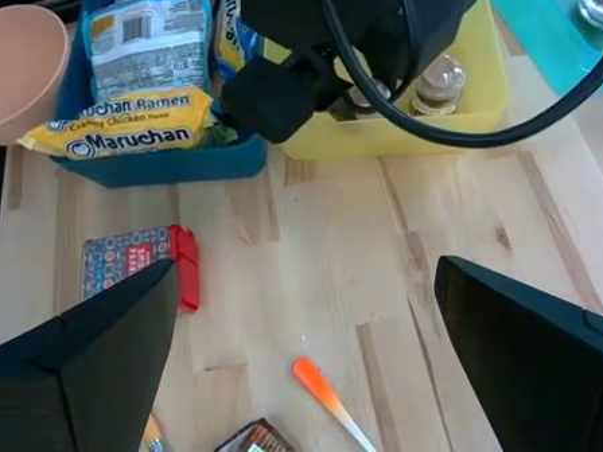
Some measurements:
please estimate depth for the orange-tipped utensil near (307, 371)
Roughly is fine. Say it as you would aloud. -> thirty-two centimetres
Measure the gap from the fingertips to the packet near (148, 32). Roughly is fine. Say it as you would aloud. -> thirty-five centimetres
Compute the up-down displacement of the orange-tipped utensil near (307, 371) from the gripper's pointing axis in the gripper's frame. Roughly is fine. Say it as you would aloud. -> down by seventeen centimetres
